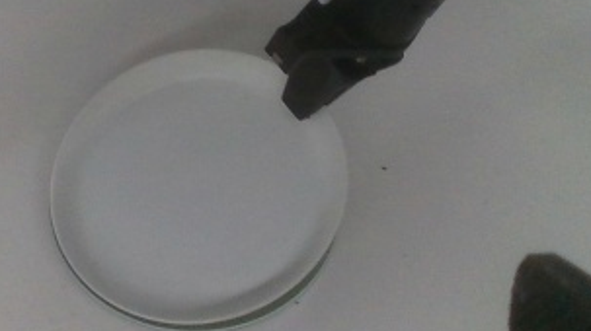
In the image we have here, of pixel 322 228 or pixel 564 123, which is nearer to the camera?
pixel 322 228

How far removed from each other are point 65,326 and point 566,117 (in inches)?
15.18

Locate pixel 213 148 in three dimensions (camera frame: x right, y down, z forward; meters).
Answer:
(-0.058, -0.012, 0.621)

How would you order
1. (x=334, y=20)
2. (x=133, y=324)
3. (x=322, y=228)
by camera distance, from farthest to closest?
(x=322, y=228) > (x=133, y=324) > (x=334, y=20)

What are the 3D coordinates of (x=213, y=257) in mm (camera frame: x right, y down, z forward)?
(-52, 59, 566)

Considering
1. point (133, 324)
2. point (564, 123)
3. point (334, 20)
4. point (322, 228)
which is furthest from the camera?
point (564, 123)

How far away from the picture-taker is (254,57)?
68.7cm

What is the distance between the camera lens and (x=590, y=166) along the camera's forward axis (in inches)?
25.38

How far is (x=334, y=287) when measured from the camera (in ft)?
1.864

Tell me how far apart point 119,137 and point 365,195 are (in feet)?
0.579

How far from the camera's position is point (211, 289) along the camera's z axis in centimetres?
55.3

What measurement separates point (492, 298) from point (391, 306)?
0.213 feet

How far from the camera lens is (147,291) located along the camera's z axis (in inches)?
21.52

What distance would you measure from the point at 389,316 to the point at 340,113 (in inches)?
6.35

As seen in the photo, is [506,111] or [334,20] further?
[506,111]

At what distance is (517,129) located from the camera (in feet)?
2.157

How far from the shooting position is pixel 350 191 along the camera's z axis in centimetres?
61.3

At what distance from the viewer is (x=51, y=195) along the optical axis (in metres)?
0.567

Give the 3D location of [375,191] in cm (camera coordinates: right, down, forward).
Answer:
(5.4, 1.8, 61.4)

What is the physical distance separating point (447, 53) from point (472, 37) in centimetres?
2.8

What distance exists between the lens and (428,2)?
1.574ft

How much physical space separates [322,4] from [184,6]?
9.34 inches
